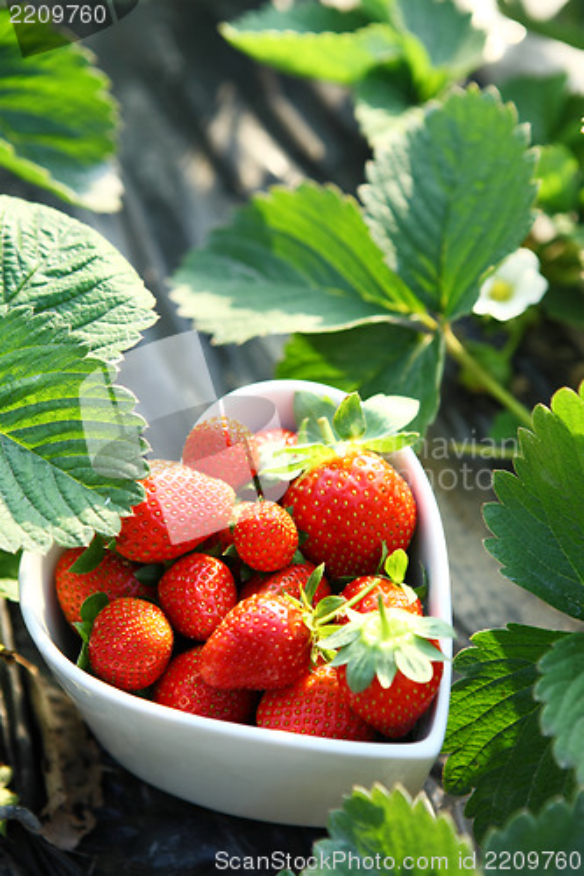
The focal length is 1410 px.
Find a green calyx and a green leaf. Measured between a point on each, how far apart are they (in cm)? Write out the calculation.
Green calyx: at (344, 430), depth ≈ 37.6 cm
Green leaf: at (288, 270), depth ≈ 48.9 cm
Offset in the image plane ≈ 5.8 cm
Depth offset = 48.9 − 37.6 = 11.3 cm
Total distance = √(offset in the image plane² + depth offset²) = √(5.8² + 11.3²) = 12.7 cm
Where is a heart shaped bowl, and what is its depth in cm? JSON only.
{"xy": [251, 748], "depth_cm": 33.9}
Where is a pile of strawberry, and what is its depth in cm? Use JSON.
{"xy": [267, 580], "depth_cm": 36.9}
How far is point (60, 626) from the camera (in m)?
0.375
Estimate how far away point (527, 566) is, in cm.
37.9
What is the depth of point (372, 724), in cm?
34.9
